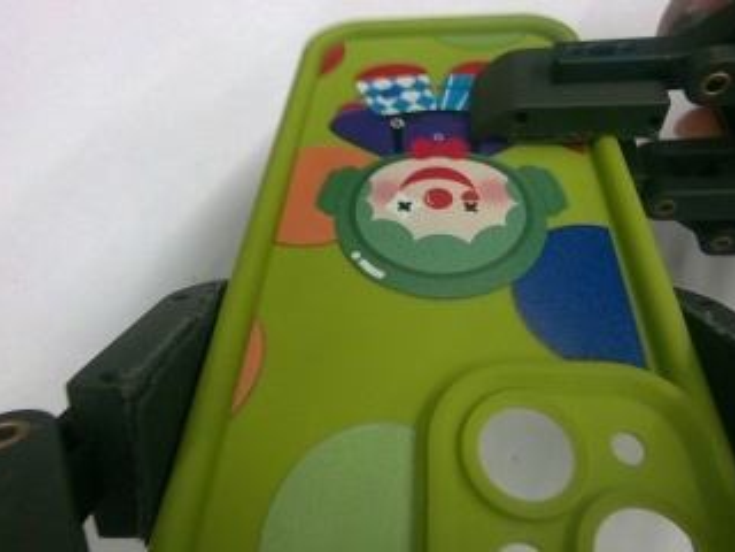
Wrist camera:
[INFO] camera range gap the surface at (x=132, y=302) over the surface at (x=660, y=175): 0.058 meters
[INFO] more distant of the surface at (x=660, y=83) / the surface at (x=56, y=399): the surface at (x=56, y=399)
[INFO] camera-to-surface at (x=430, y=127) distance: 0.100 meters
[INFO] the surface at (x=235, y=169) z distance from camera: 0.200 meters
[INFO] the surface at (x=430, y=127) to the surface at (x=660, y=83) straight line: 0.045 meters
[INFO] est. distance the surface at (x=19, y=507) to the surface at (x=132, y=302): 0.133 meters
